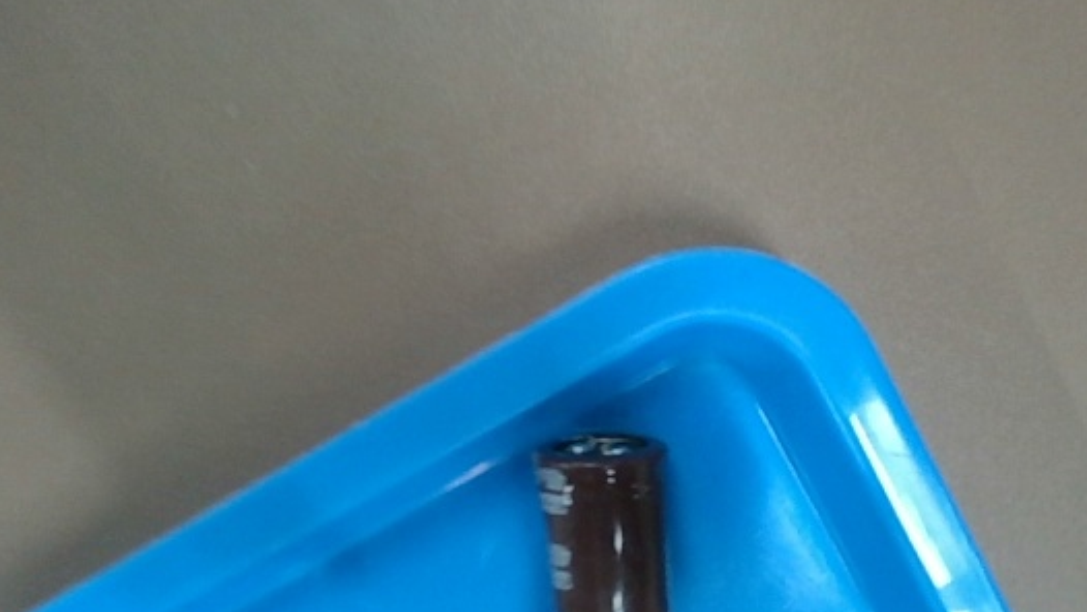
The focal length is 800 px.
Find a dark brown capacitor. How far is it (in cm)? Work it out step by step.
Location: (600, 480)
Edges: (554, 584), (664, 580)
Size in the image = √((664 − 554)² + (584 − 580)²) = 110 px
Actual size ≈ 2.3 cm
Distance = focal length × actual size ÷ size in the image = 800 × 2.3 ÷ 110 = 16.7 cm
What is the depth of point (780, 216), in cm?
18.4
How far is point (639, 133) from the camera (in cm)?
18.1
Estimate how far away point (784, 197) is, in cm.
18.3
